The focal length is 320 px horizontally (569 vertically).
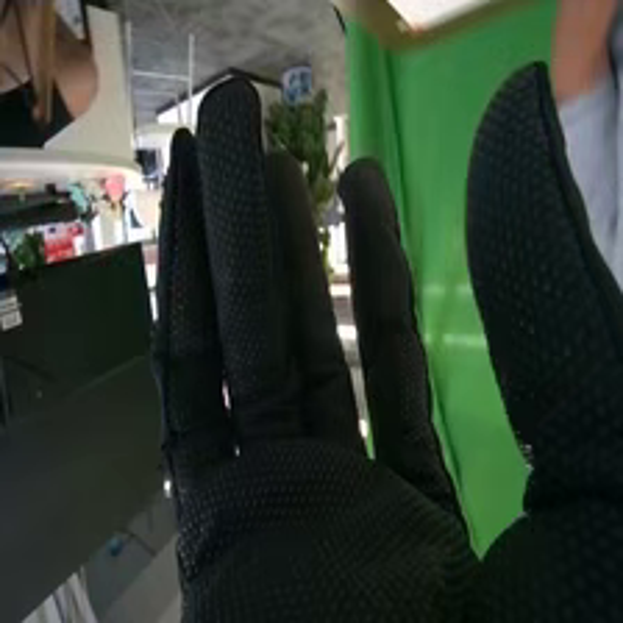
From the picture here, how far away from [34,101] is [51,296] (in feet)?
0.921

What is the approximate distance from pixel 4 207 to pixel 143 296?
270mm

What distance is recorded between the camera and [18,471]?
0.537 meters

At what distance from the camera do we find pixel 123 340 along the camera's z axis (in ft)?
2.373

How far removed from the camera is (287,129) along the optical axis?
221.0cm

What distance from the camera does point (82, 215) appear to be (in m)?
0.683

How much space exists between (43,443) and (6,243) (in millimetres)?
213

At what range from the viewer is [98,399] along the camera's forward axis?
0.670m

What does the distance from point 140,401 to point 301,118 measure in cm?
173.7

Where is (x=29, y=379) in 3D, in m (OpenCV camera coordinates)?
(-0.513, 0.071, 0.560)

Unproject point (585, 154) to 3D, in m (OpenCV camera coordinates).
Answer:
(0.456, -0.147, 0.524)

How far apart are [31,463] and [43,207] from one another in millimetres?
276

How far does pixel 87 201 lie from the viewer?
2.193 ft

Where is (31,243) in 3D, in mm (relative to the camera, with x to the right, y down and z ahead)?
(-546, -72, 602)

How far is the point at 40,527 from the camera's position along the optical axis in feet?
1.863

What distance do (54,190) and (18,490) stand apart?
1.078 ft

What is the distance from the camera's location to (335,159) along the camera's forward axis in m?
2.379

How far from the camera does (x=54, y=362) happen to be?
599 mm
